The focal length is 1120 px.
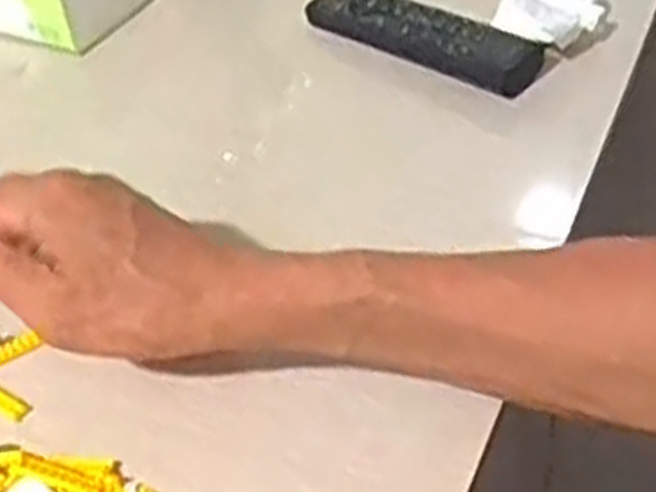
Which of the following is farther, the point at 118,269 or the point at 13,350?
the point at 13,350

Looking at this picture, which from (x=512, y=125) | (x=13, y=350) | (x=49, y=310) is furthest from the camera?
(x=512, y=125)

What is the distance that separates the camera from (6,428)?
0.472 metres

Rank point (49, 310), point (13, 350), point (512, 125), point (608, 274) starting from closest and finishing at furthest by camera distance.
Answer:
1. point (608, 274)
2. point (49, 310)
3. point (13, 350)
4. point (512, 125)

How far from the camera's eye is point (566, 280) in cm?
39.8

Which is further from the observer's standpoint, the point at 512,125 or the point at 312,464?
the point at 512,125

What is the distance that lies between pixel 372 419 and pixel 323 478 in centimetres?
3.4

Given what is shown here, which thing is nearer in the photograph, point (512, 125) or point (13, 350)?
point (13, 350)

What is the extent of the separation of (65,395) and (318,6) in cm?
30.7

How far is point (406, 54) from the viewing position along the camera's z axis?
0.646 m

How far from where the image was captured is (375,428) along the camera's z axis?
0.452 metres

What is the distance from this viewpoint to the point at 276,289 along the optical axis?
424mm

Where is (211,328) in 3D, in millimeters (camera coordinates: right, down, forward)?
(-44, 32, 430)

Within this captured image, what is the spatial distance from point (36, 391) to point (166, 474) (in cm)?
7.8

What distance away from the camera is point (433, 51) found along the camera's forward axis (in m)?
0.629

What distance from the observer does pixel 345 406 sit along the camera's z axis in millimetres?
464

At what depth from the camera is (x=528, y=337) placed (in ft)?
1.310

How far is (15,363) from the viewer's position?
1.633ft

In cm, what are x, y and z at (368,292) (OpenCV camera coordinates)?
(1.5, 1.7, 41.4)

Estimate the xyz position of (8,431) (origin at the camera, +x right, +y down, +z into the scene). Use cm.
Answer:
(-13.5, 7.8, 47.1)

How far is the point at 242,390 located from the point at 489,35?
0.263 meters

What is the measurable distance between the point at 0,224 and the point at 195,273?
3.53 inches

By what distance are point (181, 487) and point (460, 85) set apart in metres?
0.284
